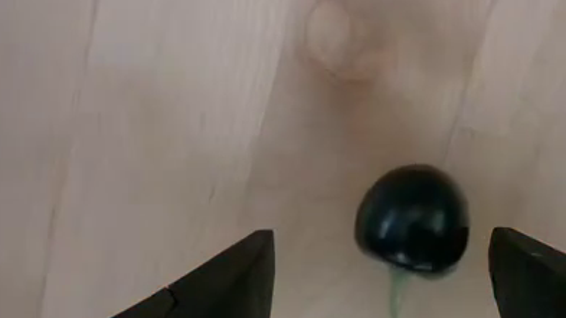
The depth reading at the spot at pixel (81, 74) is 10.9 cm.
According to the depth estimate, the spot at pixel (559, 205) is 9.6 cm from the camera.
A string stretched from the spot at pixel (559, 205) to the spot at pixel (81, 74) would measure 11.0 cm.
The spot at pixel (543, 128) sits 9.6 cm from the camera.
